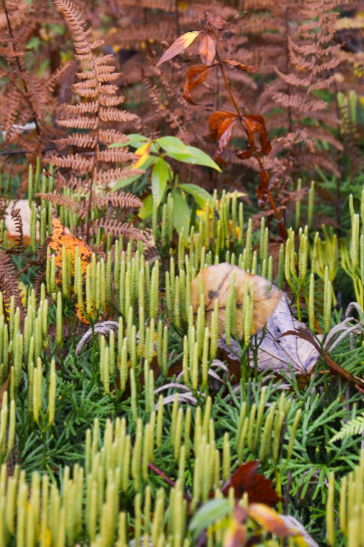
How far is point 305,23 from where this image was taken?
9.51 ft

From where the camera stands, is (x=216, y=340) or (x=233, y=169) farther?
(x=233, y=169)

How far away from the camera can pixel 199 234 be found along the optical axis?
224 centimetres

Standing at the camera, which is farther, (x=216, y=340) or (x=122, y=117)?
(x=122, y=117)

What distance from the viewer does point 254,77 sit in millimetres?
3388

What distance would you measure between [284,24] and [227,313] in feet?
4.58

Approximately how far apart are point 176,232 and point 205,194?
0.19 m

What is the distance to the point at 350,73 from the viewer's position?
346 centimetres

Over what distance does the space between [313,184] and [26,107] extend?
895 millimetres

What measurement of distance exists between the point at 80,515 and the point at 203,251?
87cm

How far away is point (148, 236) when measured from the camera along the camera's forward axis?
7.52 ft

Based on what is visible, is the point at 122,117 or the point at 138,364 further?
the point at 122,117

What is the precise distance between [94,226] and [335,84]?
43.3 inches

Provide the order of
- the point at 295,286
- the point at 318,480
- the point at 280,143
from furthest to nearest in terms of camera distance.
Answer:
the point at 280,143
the point at 295,286
the point at 318,480

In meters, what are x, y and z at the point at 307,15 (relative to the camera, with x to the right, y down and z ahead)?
(0.38, -0.78, 2.82)

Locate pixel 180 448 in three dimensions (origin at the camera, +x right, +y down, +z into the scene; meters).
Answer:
(0.00, 0.29, 1.61)

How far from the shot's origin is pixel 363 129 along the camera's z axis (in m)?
3.26

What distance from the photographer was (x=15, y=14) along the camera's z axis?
2.87 m

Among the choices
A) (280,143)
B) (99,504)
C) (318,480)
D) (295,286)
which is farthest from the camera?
(280,143)

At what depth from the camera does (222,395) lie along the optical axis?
2015 mm

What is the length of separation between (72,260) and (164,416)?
506 mm

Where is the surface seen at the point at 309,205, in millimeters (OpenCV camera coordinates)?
(348, -188, 2599)

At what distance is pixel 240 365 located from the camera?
2027mm
